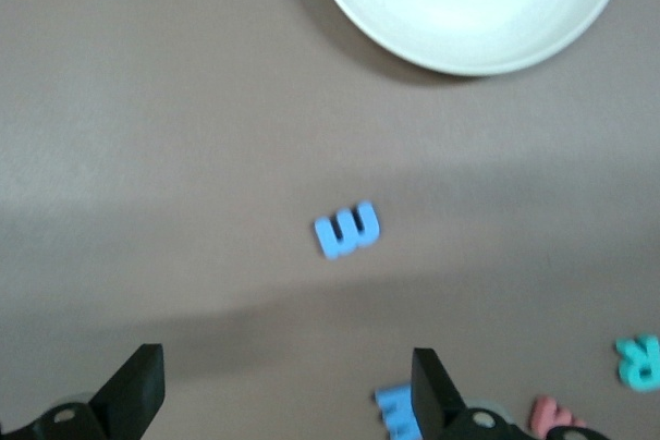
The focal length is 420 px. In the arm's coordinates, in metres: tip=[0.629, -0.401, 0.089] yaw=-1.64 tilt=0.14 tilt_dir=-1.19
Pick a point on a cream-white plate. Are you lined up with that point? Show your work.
Cream-white plate: at (460, 8)
Spot straight below the gripper: (279, 305)
Offset right in the picture: about 0.115 m
Offset up in the picture: about 0.181 m
Picture right, in the arm's axes = (cos(yaw), sin(yaw)) = (cos(-1.64), sin(-1.64)) = (-0.069, -0.998)
Picture up, in the arm's axes = (-sin(yaw), cos(yaw)) = (0.998, -0.069)
Move = offset right * picture right + offset up * picture up = 0.115 * (-0.069, -0.998) + 0.181 * (0.998, -0.069) = (0.173, -0.127) m
Target = tip + move = (0.629, -0.401) + (0.173, -0.127) = (0.802, -0.528) m
Length of the move = sqrt(0.173^2 + (-0.127)^2) = 0.215 m
Lined up (within 0.02 m)? 0.215 >= 0.02, so no
